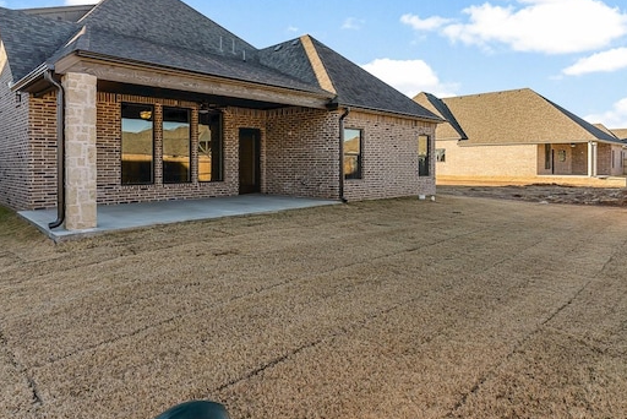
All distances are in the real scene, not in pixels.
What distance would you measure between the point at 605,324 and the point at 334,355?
2.60 metres

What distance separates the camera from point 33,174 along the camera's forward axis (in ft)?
31.9

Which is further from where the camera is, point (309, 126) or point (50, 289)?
point (309, 126)

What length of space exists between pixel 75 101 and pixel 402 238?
6.09m

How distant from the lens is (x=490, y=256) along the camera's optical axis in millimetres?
6506

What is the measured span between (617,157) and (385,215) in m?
36.3

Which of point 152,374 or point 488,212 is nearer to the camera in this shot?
point 152,374

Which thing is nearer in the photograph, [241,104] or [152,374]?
[152,374]

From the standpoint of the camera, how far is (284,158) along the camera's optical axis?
13869mm

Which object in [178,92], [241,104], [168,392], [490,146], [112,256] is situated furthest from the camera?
[490,146]

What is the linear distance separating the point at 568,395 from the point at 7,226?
31.9 ft

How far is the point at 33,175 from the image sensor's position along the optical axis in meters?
9.71

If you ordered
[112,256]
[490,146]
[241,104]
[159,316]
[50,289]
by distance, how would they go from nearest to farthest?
[159,316]
[50,289]
[112,256]
[241,104]
[490,146]

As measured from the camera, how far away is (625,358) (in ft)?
10.5

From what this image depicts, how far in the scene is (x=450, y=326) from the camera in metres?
3.76

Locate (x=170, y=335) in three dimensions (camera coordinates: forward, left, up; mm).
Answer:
(3538, 1211, -1064)

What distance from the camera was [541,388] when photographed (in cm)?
275

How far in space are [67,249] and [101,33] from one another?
6435 millimetres

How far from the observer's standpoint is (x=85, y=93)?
22.8 feet

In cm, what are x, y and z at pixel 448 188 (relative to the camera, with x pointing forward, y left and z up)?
(2344, -750, 119)

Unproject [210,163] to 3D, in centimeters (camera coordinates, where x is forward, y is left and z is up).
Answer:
(1309, 323, 144)

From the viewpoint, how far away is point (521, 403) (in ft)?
8.46

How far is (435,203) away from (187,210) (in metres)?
8.14
